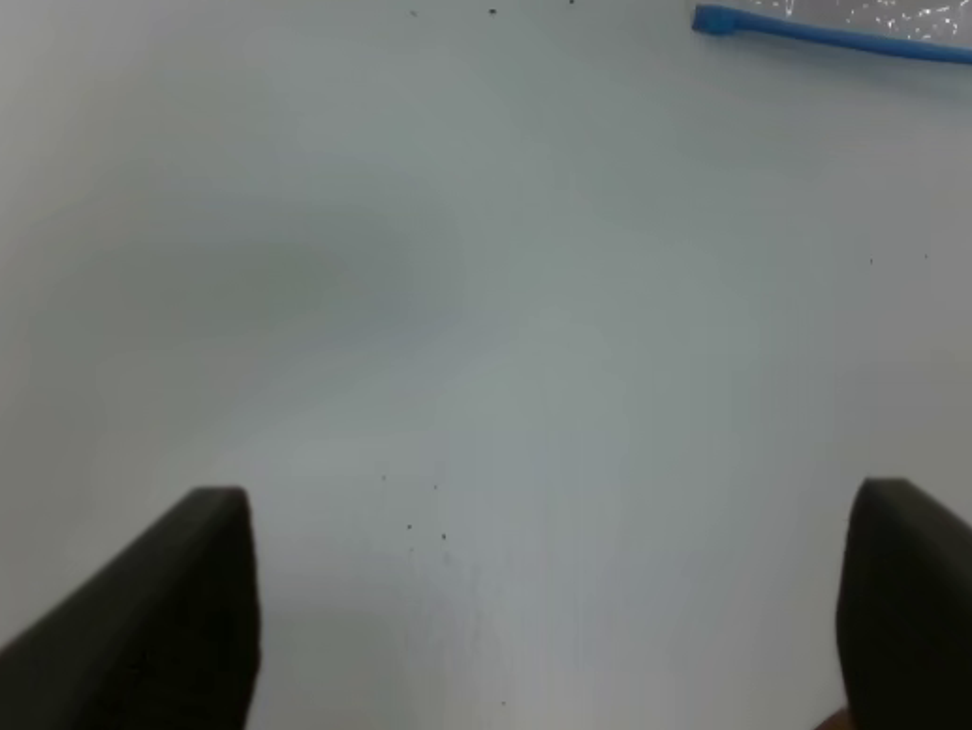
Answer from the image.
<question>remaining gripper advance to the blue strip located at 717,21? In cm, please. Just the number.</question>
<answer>36.1</answer>
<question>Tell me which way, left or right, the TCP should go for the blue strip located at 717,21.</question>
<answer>right</answer>
